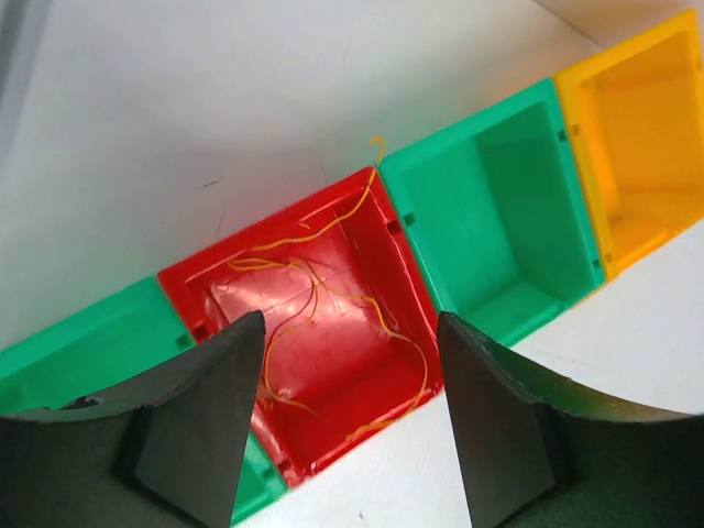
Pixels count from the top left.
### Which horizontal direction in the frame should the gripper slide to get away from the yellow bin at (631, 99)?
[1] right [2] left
2

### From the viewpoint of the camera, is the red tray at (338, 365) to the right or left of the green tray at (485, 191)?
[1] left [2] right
1

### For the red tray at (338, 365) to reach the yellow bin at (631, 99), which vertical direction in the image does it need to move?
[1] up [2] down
1

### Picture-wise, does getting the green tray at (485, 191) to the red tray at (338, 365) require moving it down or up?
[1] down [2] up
1

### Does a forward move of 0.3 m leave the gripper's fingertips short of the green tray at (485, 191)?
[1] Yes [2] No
2

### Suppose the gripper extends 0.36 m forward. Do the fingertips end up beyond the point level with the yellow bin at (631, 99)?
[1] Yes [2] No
1

